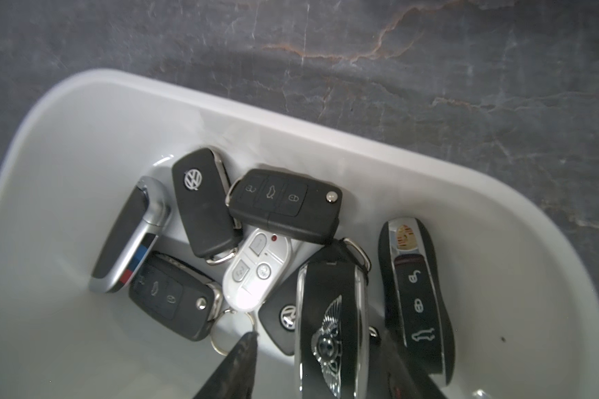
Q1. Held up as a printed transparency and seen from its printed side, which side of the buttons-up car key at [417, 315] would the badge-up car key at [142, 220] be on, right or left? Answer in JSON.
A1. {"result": "left"}

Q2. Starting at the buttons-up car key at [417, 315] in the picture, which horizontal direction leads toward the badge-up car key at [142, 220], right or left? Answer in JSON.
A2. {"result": "left"}

